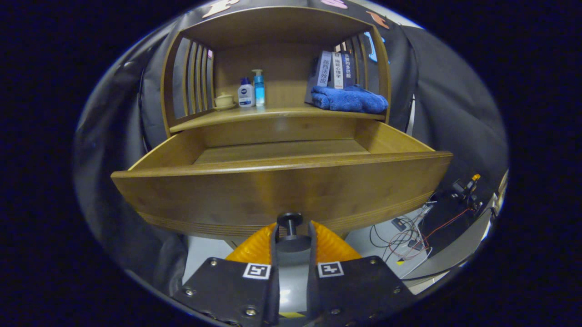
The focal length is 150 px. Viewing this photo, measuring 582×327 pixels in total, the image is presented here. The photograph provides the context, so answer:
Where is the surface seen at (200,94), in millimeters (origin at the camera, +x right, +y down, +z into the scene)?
(-321, -296, 371)

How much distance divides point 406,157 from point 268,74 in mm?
624

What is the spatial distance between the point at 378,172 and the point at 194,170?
7.01 inches

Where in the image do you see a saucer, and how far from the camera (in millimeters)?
(224, 107), 458 millimeters

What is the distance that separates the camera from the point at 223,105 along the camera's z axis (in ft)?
1.492

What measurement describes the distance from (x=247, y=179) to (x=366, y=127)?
1.202 feet

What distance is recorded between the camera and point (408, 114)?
75.7 centimetres

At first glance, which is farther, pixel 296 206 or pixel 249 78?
pixel 249 78

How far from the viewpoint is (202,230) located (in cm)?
15.9

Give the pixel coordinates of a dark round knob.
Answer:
(290,221)

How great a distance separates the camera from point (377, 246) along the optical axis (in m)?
0.552

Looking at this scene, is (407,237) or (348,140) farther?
(407,237)

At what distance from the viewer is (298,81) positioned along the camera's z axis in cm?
53.6

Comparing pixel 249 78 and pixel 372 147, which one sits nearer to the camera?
pixel 372 147

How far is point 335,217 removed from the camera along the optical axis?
165 mm

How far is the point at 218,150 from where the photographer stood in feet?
1.264

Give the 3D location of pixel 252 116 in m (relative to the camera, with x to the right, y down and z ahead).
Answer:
(-0.083, -0.120, 0.272)

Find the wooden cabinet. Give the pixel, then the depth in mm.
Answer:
[278, 68], 490 mm

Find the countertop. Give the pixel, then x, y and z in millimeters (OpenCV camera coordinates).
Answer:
(282, 113), at (-24, -128, 278)

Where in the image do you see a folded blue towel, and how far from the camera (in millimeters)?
(350, 98), 278 millimeters

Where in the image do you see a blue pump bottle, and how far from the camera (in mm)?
(259, 89), 479 mm

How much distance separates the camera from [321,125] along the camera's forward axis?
398 mm

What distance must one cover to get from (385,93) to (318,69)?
25.5cm
